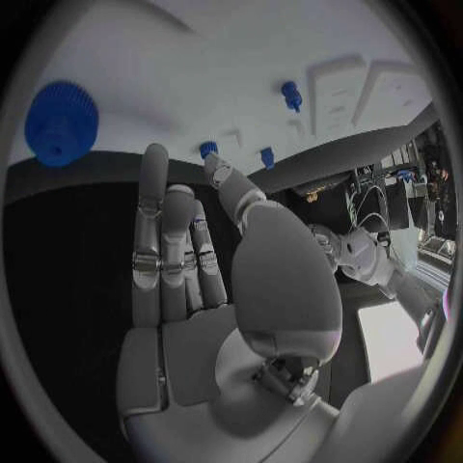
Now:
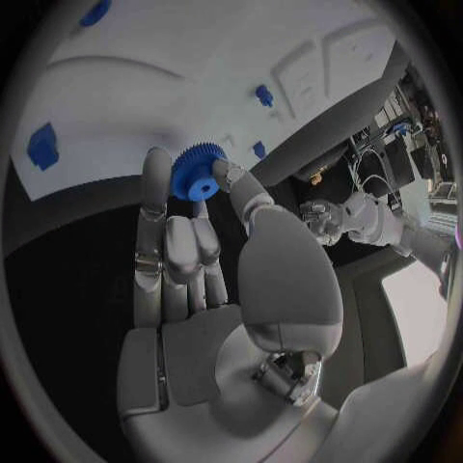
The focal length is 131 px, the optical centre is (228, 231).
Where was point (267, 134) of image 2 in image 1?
[280, 142]
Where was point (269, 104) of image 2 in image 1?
[296, 108]
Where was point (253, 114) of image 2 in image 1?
[271, 113]
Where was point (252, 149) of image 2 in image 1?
[259, 154]
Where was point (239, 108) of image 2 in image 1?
[258, 100]
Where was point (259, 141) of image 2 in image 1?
[269, 147]
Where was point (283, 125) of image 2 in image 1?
[299, 138]
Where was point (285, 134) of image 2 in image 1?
[299, 148]
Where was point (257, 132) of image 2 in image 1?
[269, 137]
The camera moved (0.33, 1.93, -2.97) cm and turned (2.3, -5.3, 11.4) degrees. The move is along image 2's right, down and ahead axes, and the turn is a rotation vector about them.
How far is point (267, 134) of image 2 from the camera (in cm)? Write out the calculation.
In image 1: (280, 142)
Lens distortion: too large to triangulate
Depth by eye ≈ 19.2 cm
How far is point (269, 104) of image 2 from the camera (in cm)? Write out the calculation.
In image 1: (296, 108)
Lens distortion: too large to triangulate
Depth by eye ≈ 10.6 cm
